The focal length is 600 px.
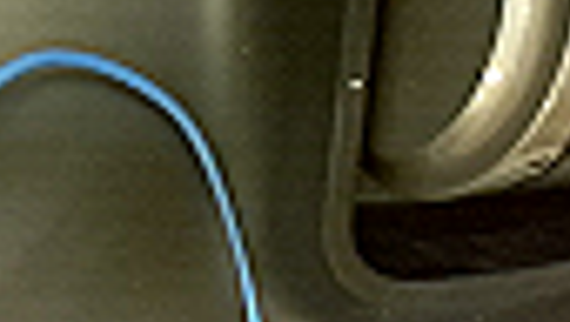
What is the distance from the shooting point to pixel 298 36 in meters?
0.194

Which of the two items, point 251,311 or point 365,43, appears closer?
point 365,43

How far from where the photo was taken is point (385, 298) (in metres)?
0.221

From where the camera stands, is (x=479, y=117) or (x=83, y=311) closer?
(x=479, y=117)

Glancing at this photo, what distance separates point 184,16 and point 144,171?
0.172 ft

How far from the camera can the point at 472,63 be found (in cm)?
15.9

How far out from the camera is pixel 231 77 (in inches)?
8.05

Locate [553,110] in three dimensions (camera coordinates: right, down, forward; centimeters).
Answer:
(6.6, -1.2, 15.3)

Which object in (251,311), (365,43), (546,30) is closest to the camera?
(546,30)

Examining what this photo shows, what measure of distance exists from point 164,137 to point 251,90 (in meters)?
0.034

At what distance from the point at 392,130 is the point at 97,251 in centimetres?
10.3

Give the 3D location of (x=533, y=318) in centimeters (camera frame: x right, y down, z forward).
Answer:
(11.9, 7.6, 29.9)

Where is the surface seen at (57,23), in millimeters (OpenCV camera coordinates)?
(-69, -42, 179)

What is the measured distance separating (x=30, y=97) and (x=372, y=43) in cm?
10.5

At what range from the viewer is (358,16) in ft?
0.595

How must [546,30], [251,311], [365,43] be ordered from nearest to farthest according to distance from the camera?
[546,30] < [365,43] < [251,311]

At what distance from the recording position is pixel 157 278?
0.208 meters

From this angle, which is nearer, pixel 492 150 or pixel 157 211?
pixel 492 150

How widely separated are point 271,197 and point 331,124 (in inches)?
1.47

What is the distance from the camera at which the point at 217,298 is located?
0.220 meters

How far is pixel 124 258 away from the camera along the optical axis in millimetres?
201

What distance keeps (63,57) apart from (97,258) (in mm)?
67

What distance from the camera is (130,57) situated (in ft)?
0.626
